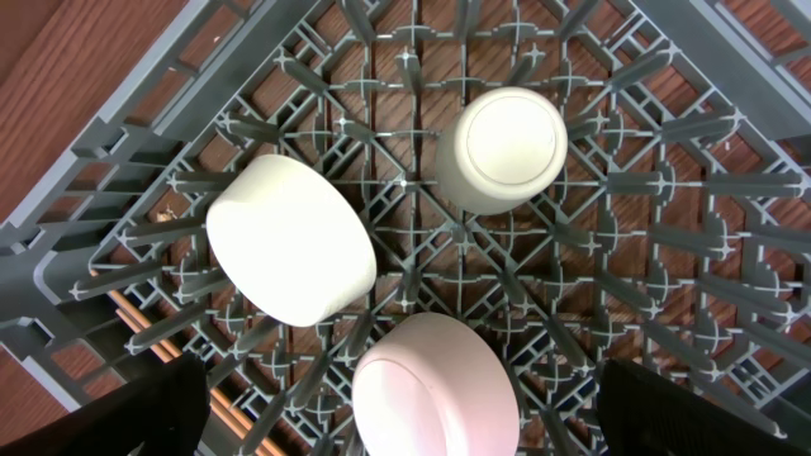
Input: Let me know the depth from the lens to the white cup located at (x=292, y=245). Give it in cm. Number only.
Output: 23.4
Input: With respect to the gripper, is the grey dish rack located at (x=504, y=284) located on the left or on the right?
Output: right
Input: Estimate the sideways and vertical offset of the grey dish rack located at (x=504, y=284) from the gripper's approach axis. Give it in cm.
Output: 7.8 right and 10.1 down
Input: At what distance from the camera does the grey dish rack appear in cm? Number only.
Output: 31.6
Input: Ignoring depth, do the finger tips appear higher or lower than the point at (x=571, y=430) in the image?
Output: higher
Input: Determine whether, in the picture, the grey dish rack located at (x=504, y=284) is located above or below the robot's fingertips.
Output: above
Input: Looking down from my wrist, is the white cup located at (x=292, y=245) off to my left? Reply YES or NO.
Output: YES
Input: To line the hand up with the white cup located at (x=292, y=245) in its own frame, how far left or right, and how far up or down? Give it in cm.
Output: 6.3 left and 3.6 down
